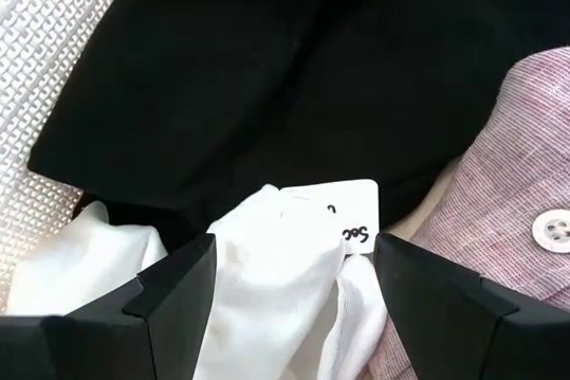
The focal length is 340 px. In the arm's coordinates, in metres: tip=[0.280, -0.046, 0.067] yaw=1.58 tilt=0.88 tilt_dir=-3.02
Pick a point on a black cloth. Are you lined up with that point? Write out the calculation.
Black cloth: at (230, 96)
Going straight down, the gripper lands at: (294, 258)
Error right in the image ≈ -0.024 m
Error up in the image ≈ 0.071 m
Image right, in the arm's axes = (cos(yaw), sin(yaw)) = (cos(1.58), sin(1.58)) = (-0.009, 1.000)
Image up, in the arm's axes = (-sin(yaw), cos(yaw)) = (-1.000, -0.009)
Move = error right × image right + error up × image up = -0.024 × (-0.009, 1.000) + 0.071 × (-1.000, -0.009) = (-0.071, -0.025) m
Target = tip + move = (0.280, -0.046) + (-0.071, -0.025) = (0.209, -0.071) m
Length of the move = √((-0.071)² + (-0.025)²) = 0.075 m
Lined up (within 0.02 m)? 0.075 ≥ 0.02, so no
